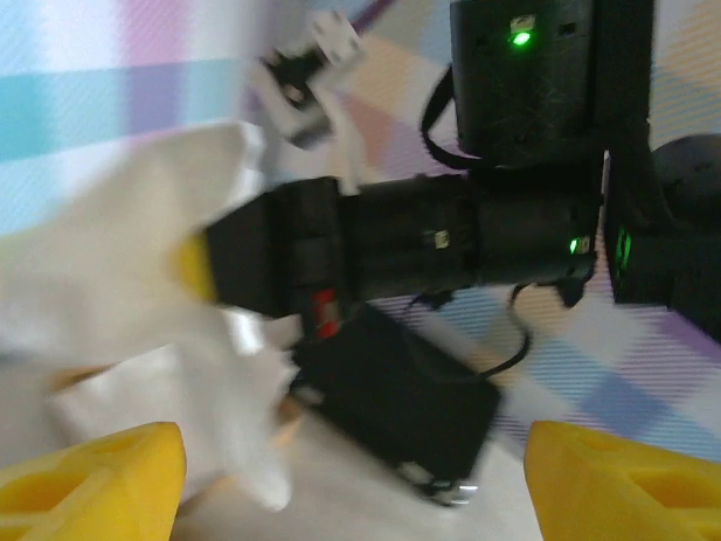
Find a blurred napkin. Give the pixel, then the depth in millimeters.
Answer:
(123, 237), 232 millimeters

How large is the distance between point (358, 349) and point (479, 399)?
19.0cm

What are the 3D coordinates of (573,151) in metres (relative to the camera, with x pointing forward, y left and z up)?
(0.179, -0.083, 0.046)

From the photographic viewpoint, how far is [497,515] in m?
0.606

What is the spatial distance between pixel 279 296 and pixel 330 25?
0.120 meters

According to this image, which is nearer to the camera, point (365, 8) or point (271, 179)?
point (365, 8)

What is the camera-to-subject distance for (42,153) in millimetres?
490

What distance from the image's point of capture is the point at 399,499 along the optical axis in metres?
0.582

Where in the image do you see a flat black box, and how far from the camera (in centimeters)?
[394, 399], 62.4 centimeters

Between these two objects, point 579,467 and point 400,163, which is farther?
point 400,163

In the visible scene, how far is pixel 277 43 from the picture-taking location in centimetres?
68.2

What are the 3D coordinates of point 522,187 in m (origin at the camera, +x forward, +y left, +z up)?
(0.200, -0.070, 0.036)

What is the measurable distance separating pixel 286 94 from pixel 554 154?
0.116 m

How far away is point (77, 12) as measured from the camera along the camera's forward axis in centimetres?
44.5

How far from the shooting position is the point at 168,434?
0.283 feet

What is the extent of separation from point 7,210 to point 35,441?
0.852ft

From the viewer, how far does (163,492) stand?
84 millimetres

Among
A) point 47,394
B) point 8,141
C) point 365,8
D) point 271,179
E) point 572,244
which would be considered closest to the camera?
point 572,244

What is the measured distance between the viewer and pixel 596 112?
0.568 feet
